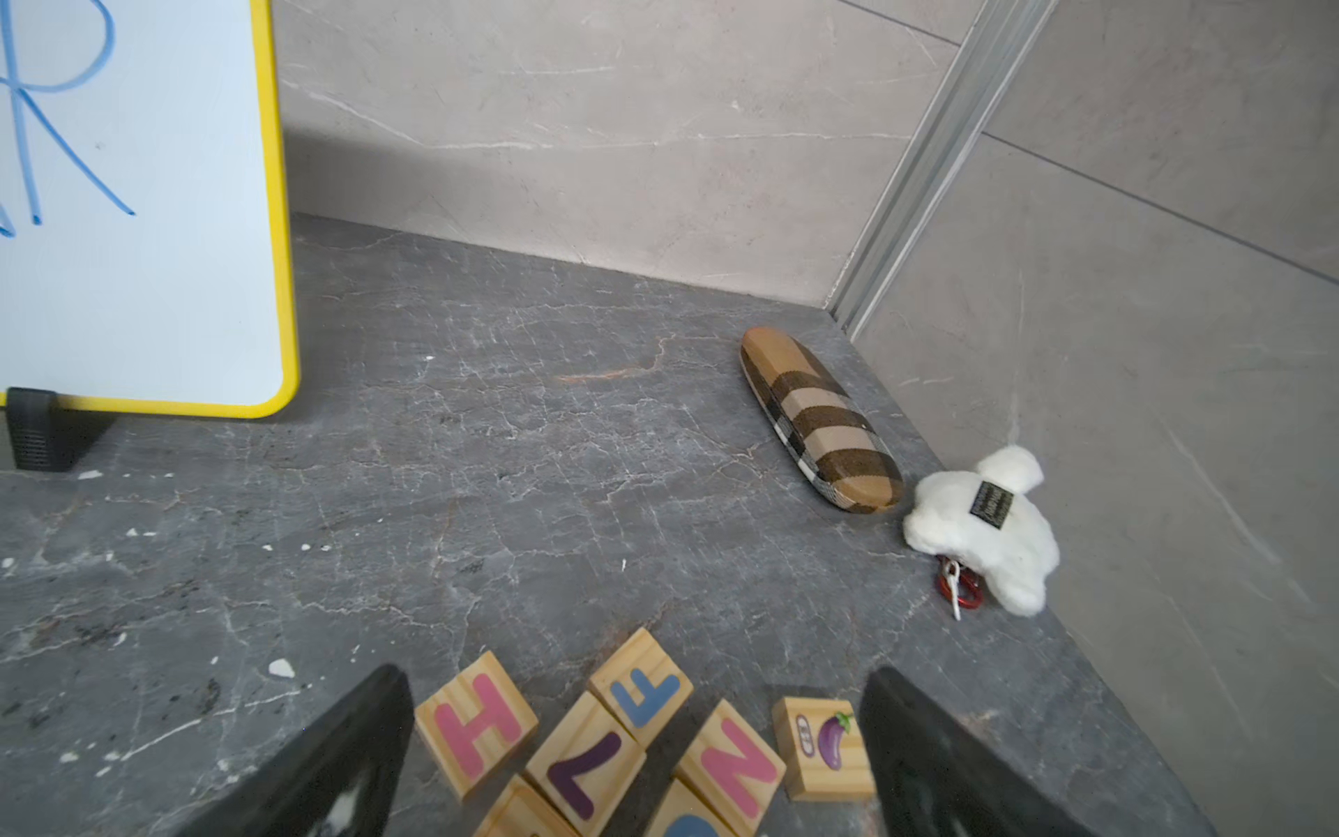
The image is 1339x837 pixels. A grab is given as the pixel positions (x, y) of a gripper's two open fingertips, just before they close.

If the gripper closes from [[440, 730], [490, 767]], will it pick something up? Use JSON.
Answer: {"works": false, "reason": "too_narrow"}

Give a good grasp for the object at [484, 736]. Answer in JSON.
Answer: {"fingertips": [[437, 666], [522, 803]]}

